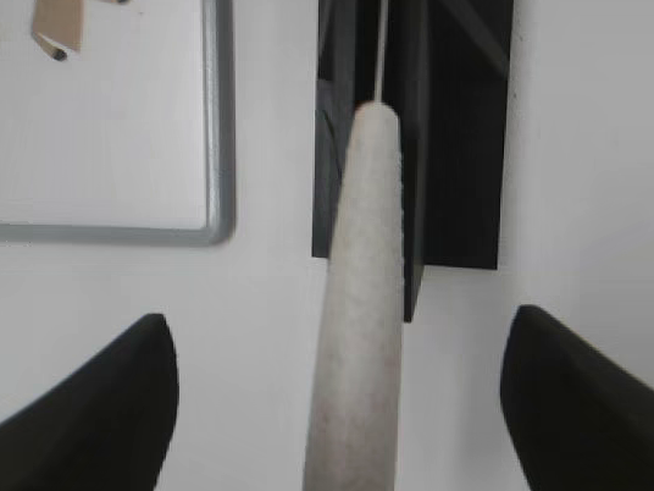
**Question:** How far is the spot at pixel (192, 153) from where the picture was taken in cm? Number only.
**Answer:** 26.0

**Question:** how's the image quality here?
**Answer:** It's soft and a bit blurry, with the gripper fingers clearly out of focus.

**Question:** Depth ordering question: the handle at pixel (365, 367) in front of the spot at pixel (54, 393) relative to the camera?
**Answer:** no

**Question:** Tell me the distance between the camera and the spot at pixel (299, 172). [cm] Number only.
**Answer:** 25.8

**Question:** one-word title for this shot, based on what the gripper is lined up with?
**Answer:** Handle

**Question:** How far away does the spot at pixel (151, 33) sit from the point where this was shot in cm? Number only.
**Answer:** 25.5

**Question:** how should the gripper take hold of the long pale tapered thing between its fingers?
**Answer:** pinch across its thick part

